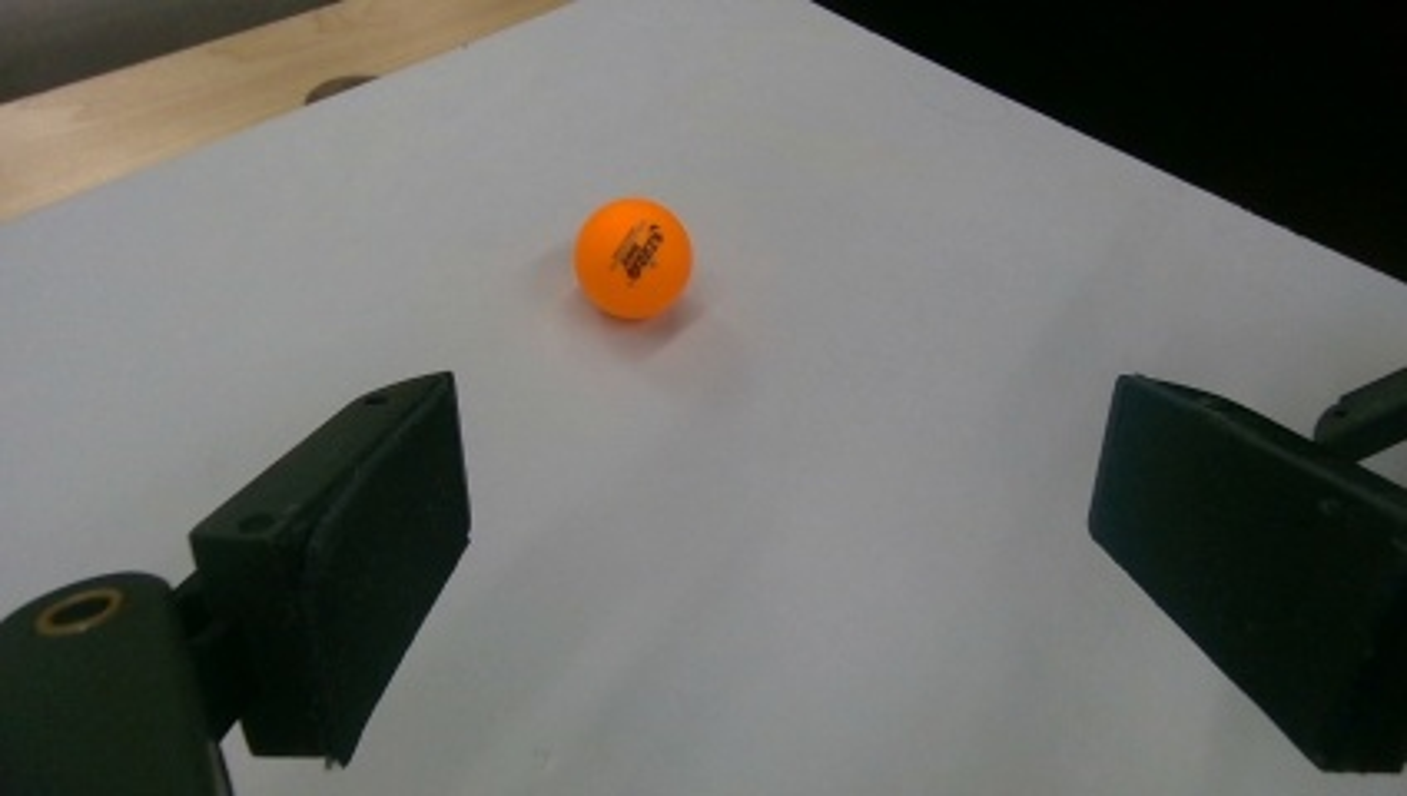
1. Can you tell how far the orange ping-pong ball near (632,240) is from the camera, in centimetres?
22.9
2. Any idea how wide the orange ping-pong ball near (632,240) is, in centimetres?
3.8
